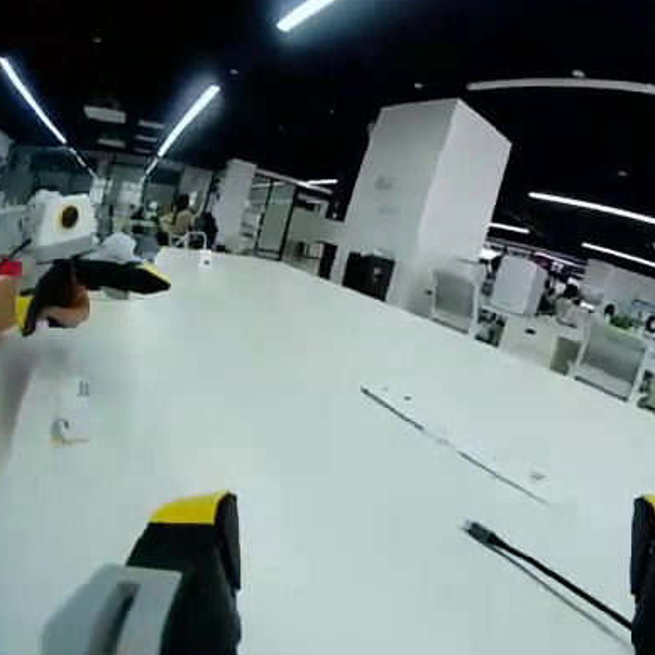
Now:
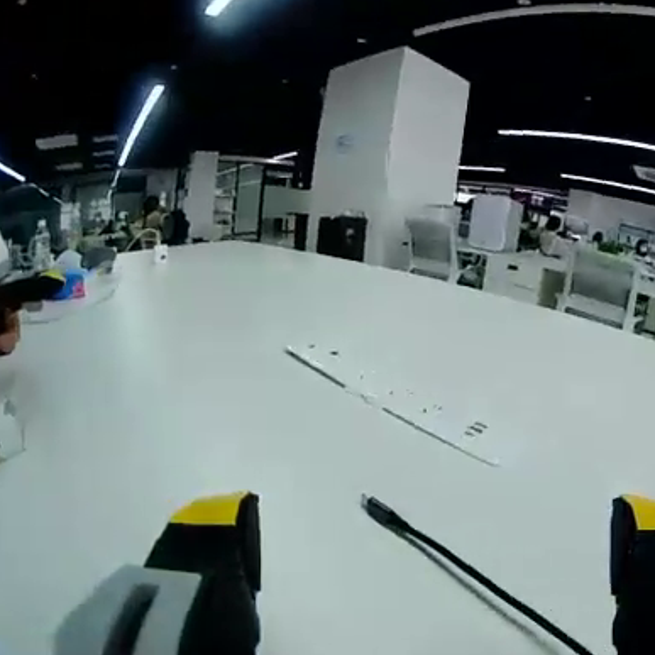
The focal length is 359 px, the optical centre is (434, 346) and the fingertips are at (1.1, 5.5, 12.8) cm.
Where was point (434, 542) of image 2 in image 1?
[528, 557]
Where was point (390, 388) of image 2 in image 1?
[462, 435]
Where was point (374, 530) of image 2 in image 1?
[470, 547]
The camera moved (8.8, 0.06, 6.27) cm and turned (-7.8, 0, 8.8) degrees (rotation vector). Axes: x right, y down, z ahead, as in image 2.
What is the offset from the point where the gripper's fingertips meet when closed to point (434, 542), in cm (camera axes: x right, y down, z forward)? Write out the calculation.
Same point in image 1: (528, 557)
Lens distortion: too large to triangulate
Depth ≈ 18.1 cm
Right of the camera ≈ 0.0 cm
Down from the camera ≈ 11.1 cm
From the fingertips = (right, down, depth) − fingertips = (0.0, 11.1, 18.1) − (1.1, 5.5, 12.8) = (-1.1, 5.6, 5.3) cm
If I closed now, would that point be between the fingertips? no
